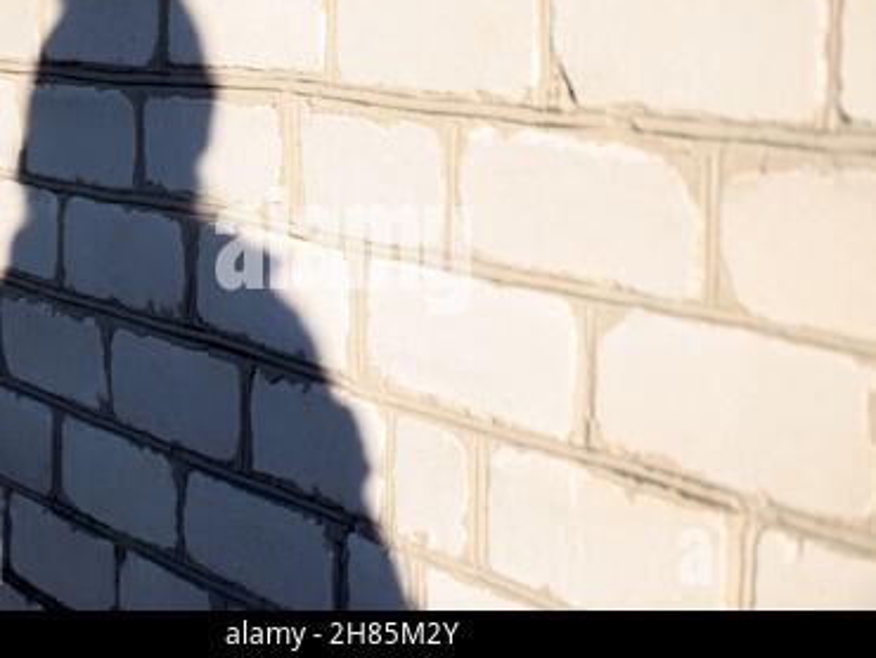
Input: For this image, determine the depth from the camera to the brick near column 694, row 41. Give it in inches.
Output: 43.5
